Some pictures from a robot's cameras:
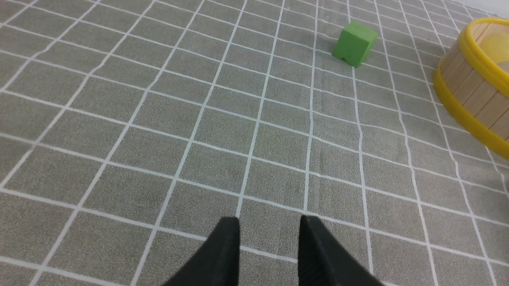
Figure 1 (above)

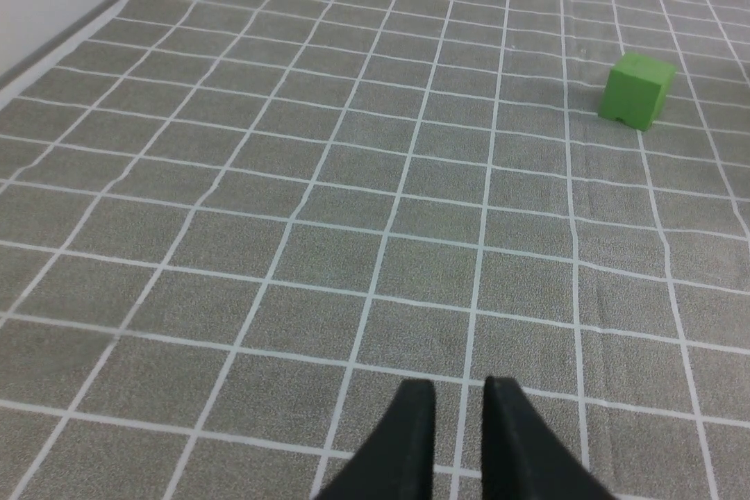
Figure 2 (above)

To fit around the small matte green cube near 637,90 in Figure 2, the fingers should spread 3.9 centimeters.
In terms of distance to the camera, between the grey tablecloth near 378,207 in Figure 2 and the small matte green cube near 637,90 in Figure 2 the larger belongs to the small matte green cube.
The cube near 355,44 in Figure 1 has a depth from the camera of 40.6 centimeters.
